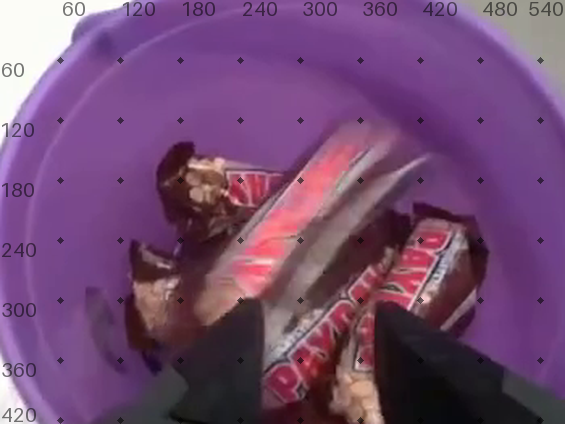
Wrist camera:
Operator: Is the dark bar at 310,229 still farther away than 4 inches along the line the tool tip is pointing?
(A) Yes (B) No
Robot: (B) No
